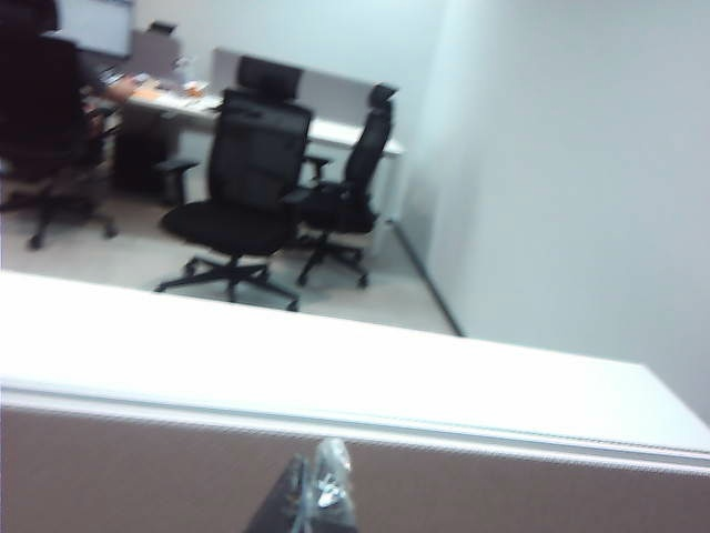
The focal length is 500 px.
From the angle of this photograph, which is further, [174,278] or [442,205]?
[442,205]

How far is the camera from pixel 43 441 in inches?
7.87

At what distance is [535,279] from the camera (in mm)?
1979

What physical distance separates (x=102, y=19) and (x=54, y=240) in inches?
53.05

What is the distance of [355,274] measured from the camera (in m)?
3.17

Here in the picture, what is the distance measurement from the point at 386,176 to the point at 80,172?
1.95 meters

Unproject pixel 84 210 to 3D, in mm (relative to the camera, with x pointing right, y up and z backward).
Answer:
(-1622, 319, -2974)

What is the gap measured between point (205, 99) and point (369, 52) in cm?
119.0

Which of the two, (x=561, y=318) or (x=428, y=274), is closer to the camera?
(x=561, y=318)

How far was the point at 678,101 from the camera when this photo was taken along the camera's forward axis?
1377 mm

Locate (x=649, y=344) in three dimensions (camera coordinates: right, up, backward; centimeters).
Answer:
(77.0, -21.3, -135.5)

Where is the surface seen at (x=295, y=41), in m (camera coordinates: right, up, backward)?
(-0.455, 1.544, -3.507)

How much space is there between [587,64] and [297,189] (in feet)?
4.44

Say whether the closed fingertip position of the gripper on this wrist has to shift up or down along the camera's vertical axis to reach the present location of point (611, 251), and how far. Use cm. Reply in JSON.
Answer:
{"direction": "up", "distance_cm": 7.9}

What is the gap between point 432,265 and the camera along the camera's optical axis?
125.22 inches

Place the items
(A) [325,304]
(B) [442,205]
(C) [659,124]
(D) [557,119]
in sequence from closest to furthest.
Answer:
1. (C) [659,124]
2. (D) [557,119]
3. (A) [325,304]
4. (B) [442,205]

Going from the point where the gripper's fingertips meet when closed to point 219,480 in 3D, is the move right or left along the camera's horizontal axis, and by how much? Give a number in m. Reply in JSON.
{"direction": "left", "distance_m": 0.053}

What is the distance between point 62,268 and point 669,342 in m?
2.47

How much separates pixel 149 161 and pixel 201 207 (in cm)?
111.3

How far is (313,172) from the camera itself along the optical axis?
10.185ft

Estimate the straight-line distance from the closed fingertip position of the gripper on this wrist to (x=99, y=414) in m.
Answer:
0.14

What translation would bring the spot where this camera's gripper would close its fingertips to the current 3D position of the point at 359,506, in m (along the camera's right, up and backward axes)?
(0.008, -0.075, -0.140)

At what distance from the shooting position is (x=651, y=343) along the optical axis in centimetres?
135.2

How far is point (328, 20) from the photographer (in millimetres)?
3472

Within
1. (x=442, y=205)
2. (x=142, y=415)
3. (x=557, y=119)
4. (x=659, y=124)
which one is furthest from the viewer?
(x=442, y=205)

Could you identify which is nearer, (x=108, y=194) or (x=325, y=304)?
(x=325, y=304)

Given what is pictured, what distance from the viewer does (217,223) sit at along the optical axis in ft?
7.54
